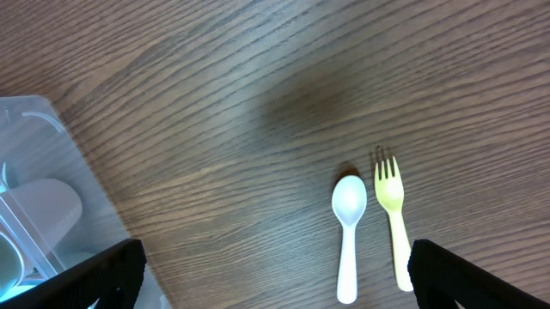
(1) Do I correct left or right to get aligned with the green fork @ (388, 184)?
A. left
B. right
Solution: B
(2) what's the forward distance to the green fork @ (388, 184) from the fingertips along the tool axis
A. 0.152 meters
B. 0.072 meters
Solution: A
